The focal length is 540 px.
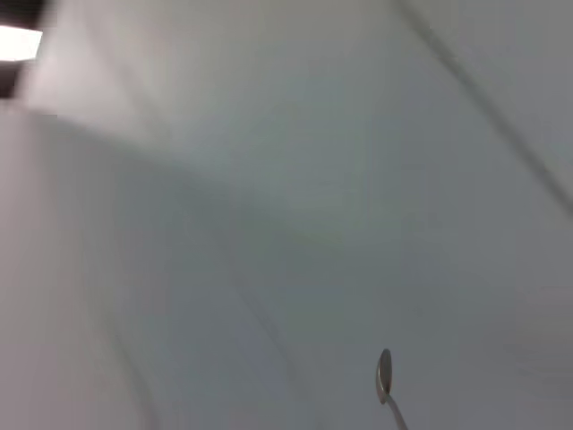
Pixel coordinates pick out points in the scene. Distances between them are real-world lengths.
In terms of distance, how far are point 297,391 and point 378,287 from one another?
0.187m

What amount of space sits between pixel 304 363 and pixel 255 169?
25.1cm

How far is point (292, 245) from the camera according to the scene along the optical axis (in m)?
0.670

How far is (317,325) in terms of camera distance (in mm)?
655

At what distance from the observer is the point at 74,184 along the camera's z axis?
1024mm

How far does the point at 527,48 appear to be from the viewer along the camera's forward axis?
0.473 m

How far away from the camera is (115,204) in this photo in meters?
0.935

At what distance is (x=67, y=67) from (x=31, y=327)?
476mm

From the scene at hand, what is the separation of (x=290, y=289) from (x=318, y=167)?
0.530ft

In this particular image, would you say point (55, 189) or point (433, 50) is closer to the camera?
point (433, 50)

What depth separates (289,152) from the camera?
655 millimetres

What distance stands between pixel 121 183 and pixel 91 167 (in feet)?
0.325

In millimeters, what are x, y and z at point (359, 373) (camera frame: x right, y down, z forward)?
(76, 177, 615)

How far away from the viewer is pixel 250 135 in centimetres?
70.4

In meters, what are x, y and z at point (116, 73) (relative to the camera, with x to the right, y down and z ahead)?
(-0.294, -0.240, 0.915)

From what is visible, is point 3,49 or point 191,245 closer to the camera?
point 191,245

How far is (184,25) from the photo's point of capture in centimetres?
78.6

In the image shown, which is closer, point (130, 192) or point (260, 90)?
point (260, 90)

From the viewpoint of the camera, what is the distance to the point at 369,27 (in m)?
0.574

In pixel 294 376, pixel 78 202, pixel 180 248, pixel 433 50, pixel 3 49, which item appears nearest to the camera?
pixel 433 50

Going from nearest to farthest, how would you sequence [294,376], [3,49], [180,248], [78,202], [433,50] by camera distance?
[433,50]
[294,376]
[180,248]
[78,202]
[3,49]

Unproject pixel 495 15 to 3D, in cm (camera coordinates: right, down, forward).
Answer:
(18.2, -18.0, 49.1)

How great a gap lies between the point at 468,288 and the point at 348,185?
16.8cm
